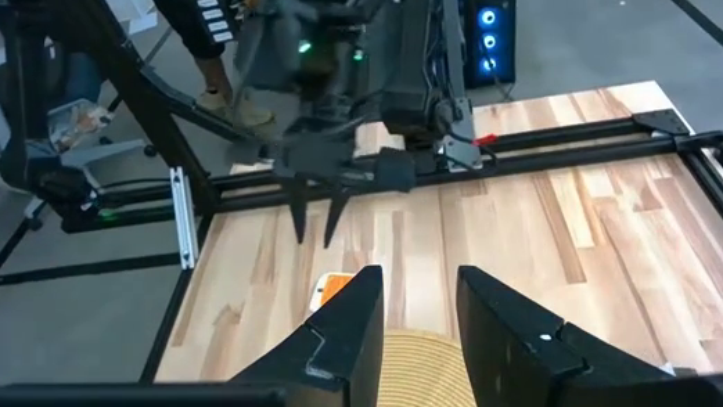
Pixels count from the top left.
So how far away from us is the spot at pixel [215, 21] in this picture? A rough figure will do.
Somewhere near 67 in.
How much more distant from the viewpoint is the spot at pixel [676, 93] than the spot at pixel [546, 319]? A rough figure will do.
The spot at pixel [676, 93] is farther by 76 in.
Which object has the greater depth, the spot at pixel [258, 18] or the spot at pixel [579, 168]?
The more distant is the spot at pixel [579, 168].
